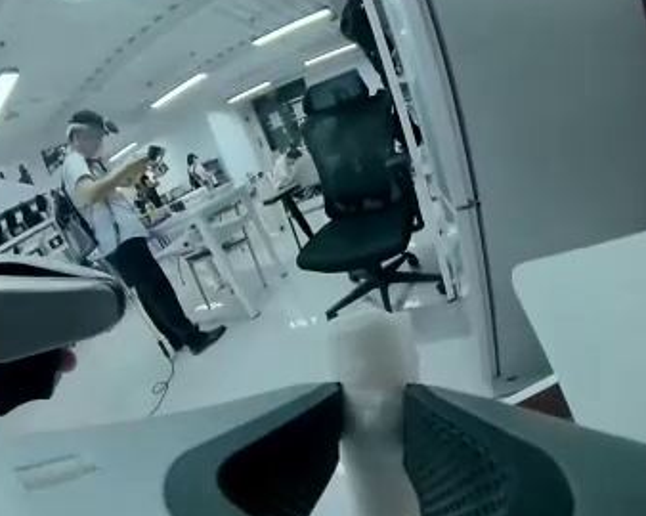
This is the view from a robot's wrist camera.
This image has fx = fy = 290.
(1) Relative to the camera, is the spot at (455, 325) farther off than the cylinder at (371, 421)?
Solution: Yep
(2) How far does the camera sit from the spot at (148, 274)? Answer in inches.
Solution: 61.8 inches
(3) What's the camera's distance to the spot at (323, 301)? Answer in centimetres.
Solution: 178.5 centimetres
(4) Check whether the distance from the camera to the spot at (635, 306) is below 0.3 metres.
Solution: Yep
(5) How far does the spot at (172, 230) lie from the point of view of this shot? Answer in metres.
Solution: 1.745 metres
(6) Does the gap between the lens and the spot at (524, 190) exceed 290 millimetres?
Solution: Yep
